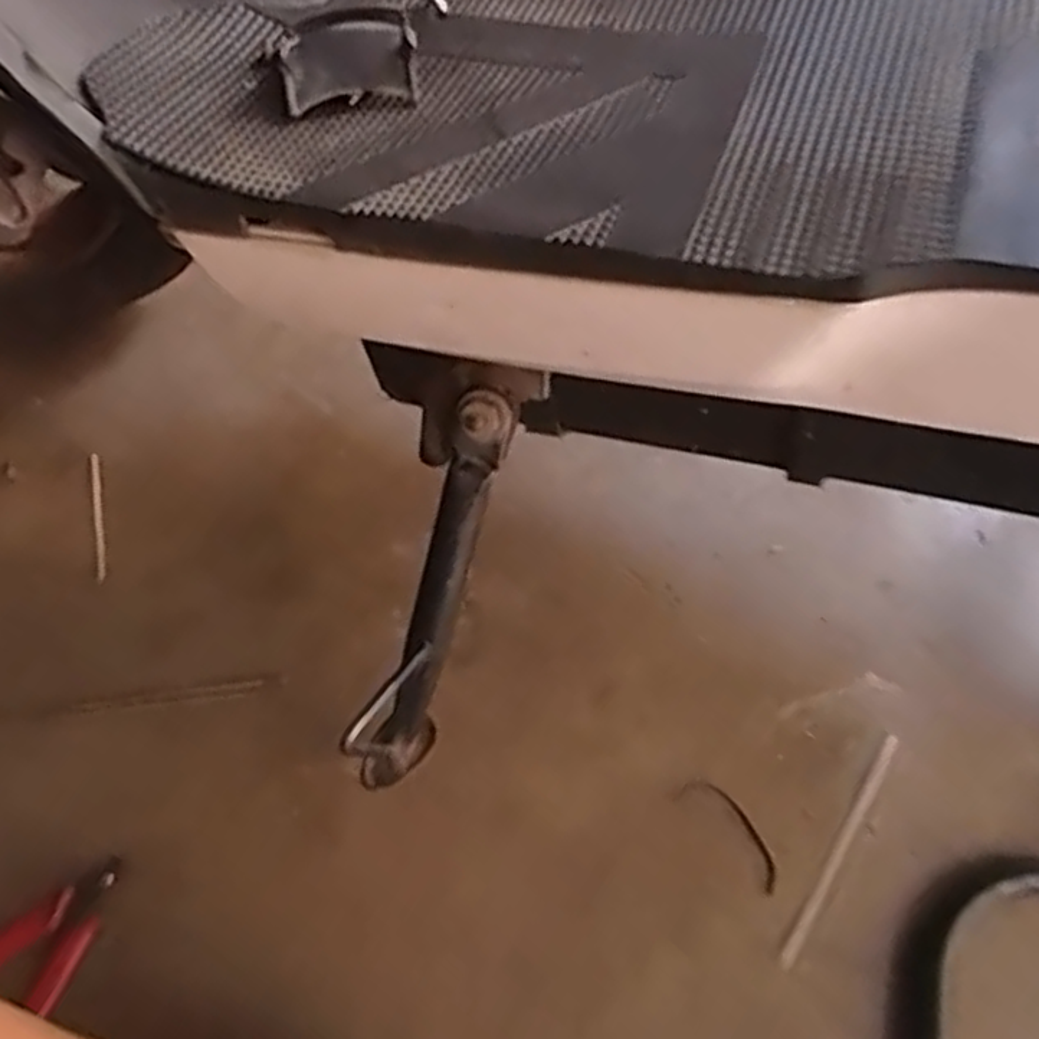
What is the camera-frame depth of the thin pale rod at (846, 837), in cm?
53.1
